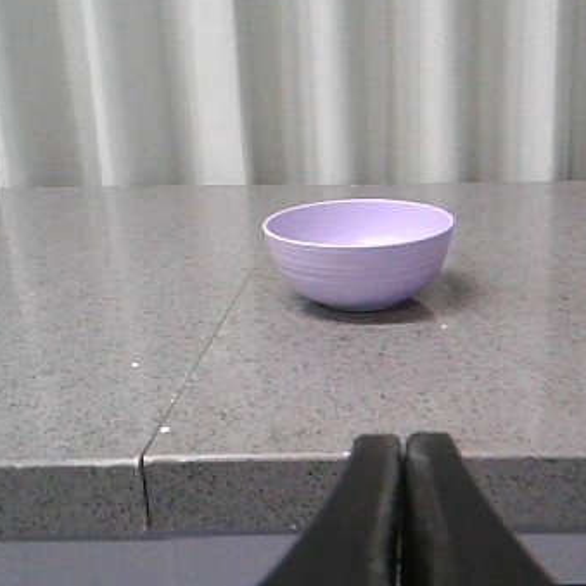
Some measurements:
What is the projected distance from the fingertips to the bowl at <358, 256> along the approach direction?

0.409 m

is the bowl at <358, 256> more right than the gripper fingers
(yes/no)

No

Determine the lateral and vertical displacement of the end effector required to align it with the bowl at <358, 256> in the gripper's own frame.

Left 0.024 m, then down 0.107 m

